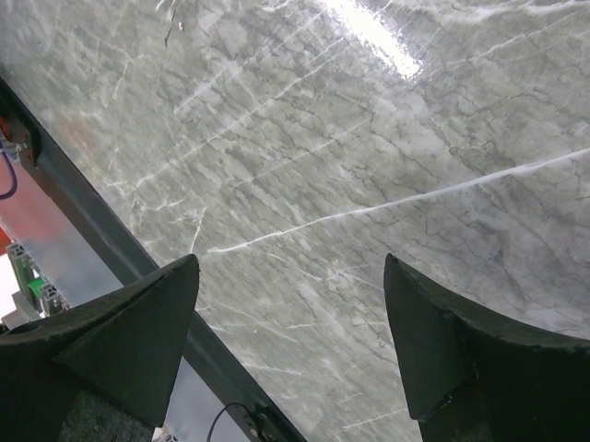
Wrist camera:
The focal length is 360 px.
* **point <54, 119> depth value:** 0.384 m
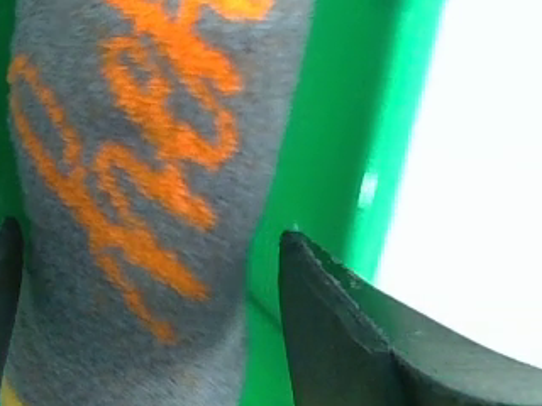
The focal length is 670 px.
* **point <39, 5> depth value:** 0.107 m
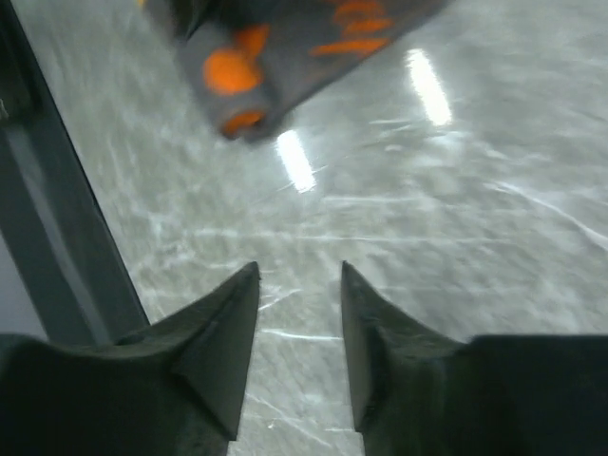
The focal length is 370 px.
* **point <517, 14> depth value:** 0.229 m
